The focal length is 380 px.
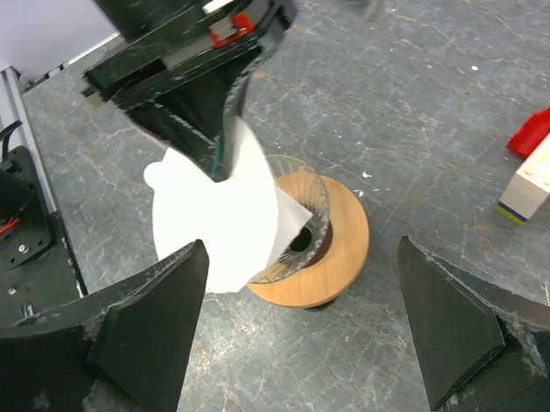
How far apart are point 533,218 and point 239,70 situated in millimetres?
341

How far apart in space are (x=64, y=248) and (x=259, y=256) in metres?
0.388

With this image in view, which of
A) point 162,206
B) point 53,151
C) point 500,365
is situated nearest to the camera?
point 500,365

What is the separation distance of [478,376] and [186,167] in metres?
0.216

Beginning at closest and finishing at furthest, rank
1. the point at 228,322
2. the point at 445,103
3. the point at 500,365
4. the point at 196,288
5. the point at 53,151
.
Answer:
1. the point at 500,365
2. the point at 196,288
3. the point at 228,322
4. the point at 445,103
5. the point at 53,151

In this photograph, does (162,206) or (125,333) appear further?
(162,206)

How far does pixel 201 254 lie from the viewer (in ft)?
0.464

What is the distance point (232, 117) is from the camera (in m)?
0.214

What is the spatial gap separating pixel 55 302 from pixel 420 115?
19.53 inches

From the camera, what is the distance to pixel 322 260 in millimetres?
306

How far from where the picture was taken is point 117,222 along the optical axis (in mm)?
501

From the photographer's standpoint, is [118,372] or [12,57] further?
[12,57]

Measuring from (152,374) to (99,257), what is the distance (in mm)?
430

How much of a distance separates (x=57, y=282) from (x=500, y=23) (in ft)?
2.167

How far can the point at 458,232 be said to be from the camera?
1.237 ft

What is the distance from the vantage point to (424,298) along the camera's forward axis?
4.41 inches

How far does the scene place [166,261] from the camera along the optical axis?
0.122 metres

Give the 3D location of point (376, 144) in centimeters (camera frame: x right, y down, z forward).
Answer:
(12.3, -7.5, 44.7)

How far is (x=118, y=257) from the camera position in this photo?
0.478m

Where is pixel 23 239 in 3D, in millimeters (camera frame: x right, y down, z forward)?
(-327, 43, 517)

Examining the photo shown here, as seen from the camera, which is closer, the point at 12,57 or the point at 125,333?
the point at 125,333

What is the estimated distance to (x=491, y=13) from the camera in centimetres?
48.4

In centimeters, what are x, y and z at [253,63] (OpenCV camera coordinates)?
(-1.0, -6.7, 17.6)
